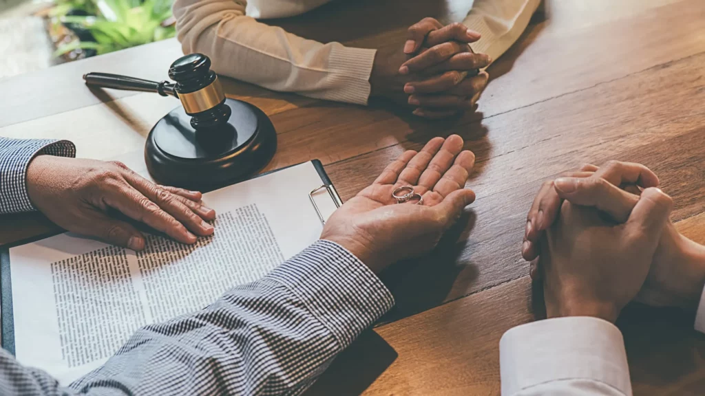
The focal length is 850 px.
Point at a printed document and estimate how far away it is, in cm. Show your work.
Location: (153, 278)
Edges: (16, 331), (331, 199)
Size in pixels = √((331 − 16)² + (331 − 199)²) = 342 px
True size ≈ 26.9 cm
Distance = focal length × true size / size in pixels = 850 × 26.9 / 342 = 66.9 cm
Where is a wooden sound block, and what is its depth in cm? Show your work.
Location: (209, 148)
Edges: (144, 160), (275, 137)
Size in pixels = √((275 − 144)² + (160 − 137)²) = 133 px
True size ≈ 11.9 cm
Distance = focal length × true size / size in pixels = 850 × 11.9 / 133 = 76.1 cm
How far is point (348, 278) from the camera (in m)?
0.613
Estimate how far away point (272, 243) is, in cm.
68.1
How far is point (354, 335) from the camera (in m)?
0.596
